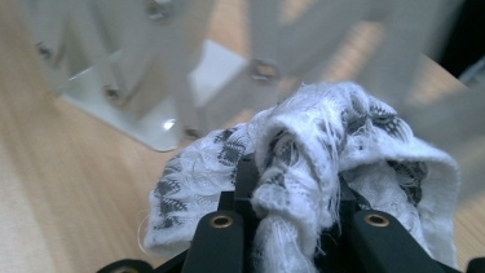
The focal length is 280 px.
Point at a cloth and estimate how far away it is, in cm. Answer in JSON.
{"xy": [331, 133], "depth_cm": 7.7}
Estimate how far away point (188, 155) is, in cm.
10.4
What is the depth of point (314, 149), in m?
0.073
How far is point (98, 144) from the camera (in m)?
0.166
